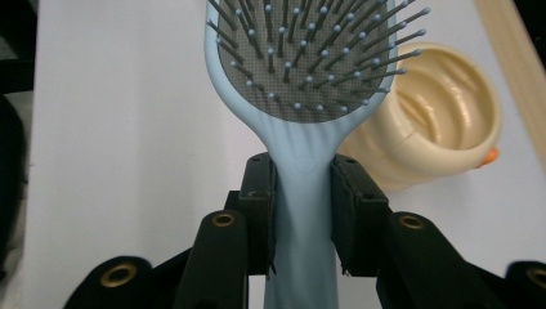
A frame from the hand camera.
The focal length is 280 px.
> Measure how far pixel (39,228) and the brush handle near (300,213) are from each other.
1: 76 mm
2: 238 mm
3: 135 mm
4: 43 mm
2
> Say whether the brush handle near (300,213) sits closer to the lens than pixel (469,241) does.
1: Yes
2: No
1
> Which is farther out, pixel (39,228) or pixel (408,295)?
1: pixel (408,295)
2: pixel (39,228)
2
